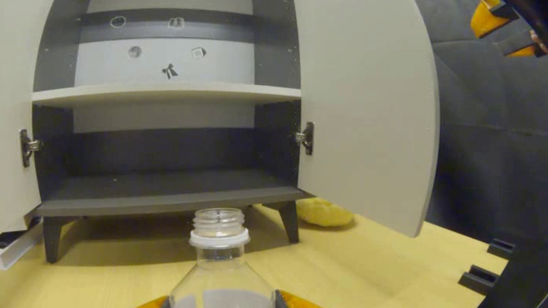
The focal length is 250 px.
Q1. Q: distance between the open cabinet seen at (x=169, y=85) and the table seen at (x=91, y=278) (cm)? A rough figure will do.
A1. 38

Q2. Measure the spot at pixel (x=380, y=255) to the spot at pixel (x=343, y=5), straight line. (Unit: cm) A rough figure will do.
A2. 50

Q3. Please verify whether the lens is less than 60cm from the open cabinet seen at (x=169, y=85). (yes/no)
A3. yes

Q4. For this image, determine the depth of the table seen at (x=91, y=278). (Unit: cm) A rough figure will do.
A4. 26

